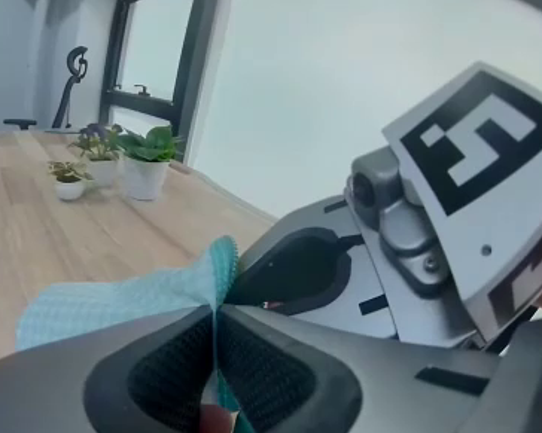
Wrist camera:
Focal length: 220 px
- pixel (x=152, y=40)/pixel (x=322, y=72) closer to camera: pixel (x=322, y=72)
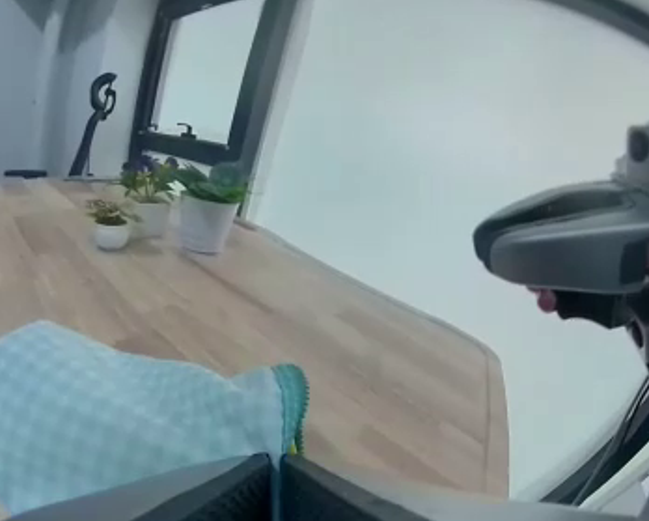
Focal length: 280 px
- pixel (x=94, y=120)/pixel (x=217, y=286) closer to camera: pixel (x=217, y=286)
